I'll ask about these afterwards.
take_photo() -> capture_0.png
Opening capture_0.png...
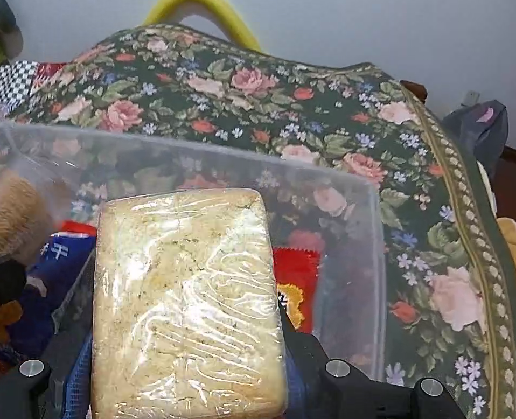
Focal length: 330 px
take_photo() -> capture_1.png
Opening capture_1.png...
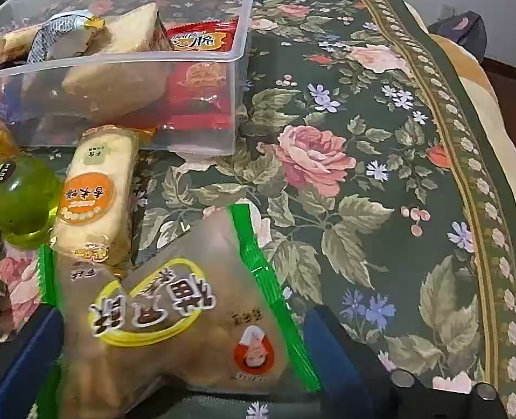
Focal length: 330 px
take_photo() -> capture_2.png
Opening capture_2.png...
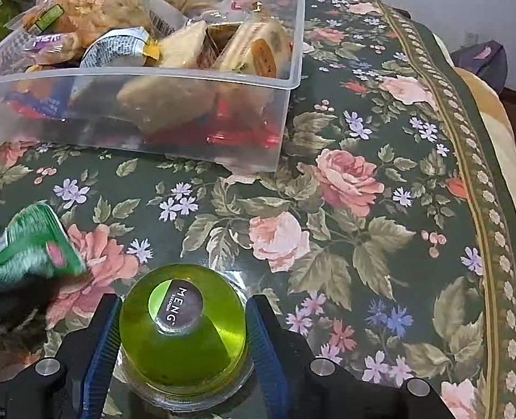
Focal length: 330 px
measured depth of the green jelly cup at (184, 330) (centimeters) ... 8.9
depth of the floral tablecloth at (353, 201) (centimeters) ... 20.1
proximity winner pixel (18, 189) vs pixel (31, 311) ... pixel (31, 311)
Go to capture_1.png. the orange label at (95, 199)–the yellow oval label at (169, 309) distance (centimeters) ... 7.3
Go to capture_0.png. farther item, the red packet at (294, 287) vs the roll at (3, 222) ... red packet
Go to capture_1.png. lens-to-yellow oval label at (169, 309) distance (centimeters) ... 9.9
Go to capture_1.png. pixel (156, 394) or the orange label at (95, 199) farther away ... orange label at (95, 199)
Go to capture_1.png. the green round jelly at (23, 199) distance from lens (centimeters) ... 13.5
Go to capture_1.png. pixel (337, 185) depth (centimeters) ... 18.1
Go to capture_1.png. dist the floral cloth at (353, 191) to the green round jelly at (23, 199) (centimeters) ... 17.3
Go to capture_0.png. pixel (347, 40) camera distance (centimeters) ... 119.8
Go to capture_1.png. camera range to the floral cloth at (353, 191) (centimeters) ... 17.8
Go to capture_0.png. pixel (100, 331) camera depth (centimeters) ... 8.2
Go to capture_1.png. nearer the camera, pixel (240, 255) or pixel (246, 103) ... pixel (240, 255)
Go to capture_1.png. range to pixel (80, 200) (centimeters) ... 14.1
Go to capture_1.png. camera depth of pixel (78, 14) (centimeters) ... 16.3
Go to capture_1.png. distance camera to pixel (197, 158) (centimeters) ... 19.2
